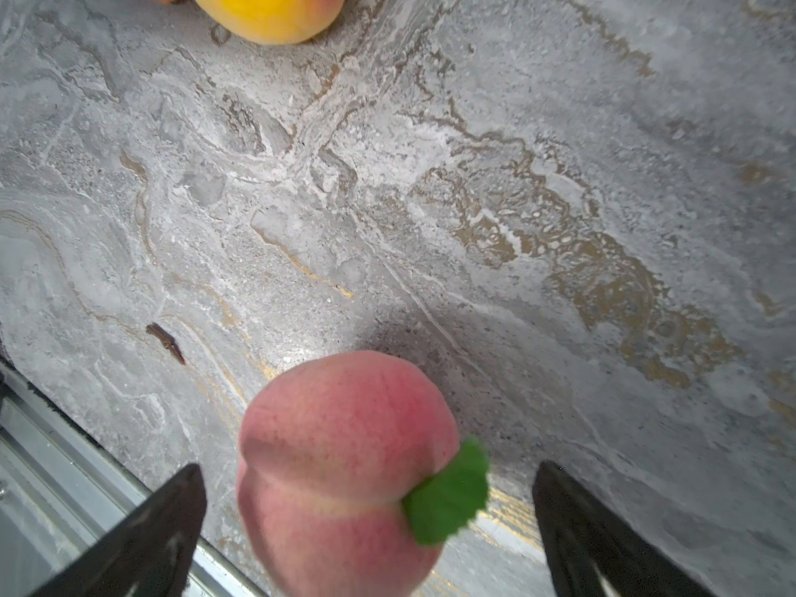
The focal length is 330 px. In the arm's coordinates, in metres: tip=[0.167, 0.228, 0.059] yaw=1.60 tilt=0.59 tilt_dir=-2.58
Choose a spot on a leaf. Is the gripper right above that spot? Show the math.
Leaf: at (442, 504)
Going straight down, the gripper lands at: (375, 483)
Error right in the image ≈ 0.021 m
Error up in the image ≈ 0.007 m (as if seen from straight overhead; perspective puts the point's pixel below the landing spot)
Image right, in the arm's axes = (cos(yaw), sin(yaw)) = (cos(1.60), sin(1.60)) = (-0.029, 1.000)
Image up, in the arm's axes = (-sin(yaw), cos(yaw)) = (-1.000, -0.029)
Move = error right · image right + error up · image up = 0.021 · (-0.029, 1.000) + 0.007 · (-1.000, -0.029) = (-0.008, 0.021) m
New position = tip + move = (0.167, 0.228) + (-0.008, 0.021) = (0.159, 0.249) m
Length of the move = √((-0.008)² + 0.021²) = 0.022 m
Lined up (within 0.02 m)? 0.022 ≥ 0.02, so no
